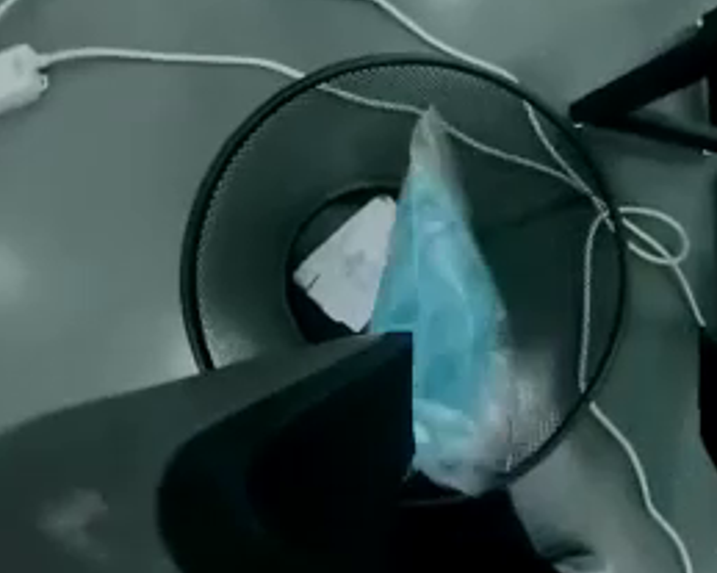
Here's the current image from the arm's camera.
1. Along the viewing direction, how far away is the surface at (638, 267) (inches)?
20.3 inches
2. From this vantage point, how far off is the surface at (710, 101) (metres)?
0.508 metres
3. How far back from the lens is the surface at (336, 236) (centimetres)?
46.2 centimetres
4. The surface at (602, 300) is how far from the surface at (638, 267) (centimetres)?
9.2 centimetres
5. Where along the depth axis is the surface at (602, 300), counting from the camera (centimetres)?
49.5 centimetres
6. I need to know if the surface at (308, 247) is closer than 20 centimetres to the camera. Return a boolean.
false
